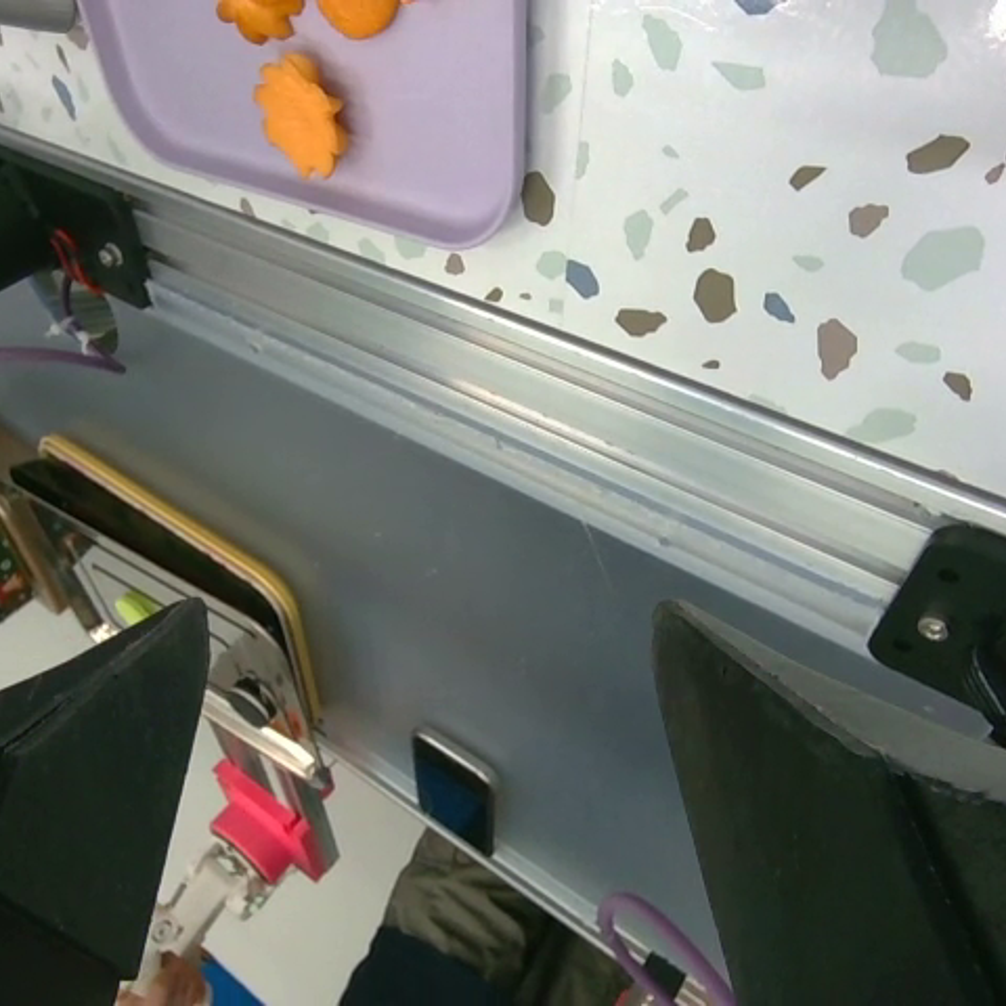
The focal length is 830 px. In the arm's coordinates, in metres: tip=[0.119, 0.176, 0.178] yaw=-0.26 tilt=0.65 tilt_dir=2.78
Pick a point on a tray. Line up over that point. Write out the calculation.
Tray: pixel (430, 89)
Spot straight below the gripper: (780, 241)
Error right in the image ≈ -0.128 m
Error up in the image ≈ 0.018 m
Image right, in the arm's axes = (cos(yaw), sin(yaw)) = (cos(-0.26), sin(-0.26)) = (0.966, -0.257)
Image up, in the arm's axes = (-sin(yaw), cos(yaw)) = (0.257, 0.966)
Move = error right · image right + error up · image up = -0.128 · (0.966, -0.257) + 0.018 · (0.257, 0.966) = (-0.119, 0.050) m
Goal = tip + move = (0.119, 0.176) + (-0.119, 0.050) = (0.000, 0.226) m
Length of the move = √((-0.119)² + 0.050²) = 0.129 m
Lined up already (within 0.02 m)? 0.129 ≥ 0.02, so no
